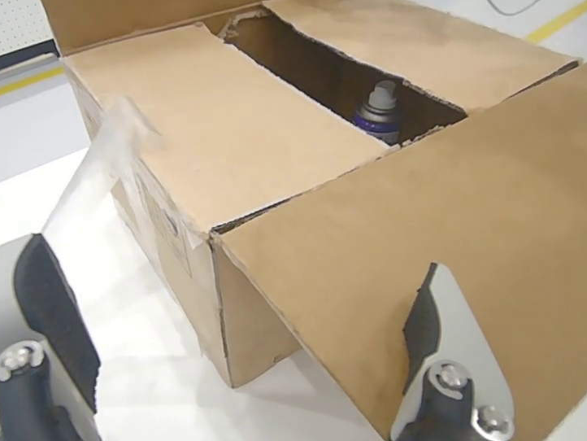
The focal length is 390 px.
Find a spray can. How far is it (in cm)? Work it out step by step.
Pixel: (376, 116)
Endpoints: (355, 113), (398, 113)
Span in pixels = 398 - 355 = 43 px
Physical span ≈ 3.5 cm
Distance = focal length · physical span / span in pixels = 390 · 3.5 / 43 = 31.7 cm
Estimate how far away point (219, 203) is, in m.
0.180
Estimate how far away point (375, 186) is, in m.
0.178
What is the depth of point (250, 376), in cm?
28.1
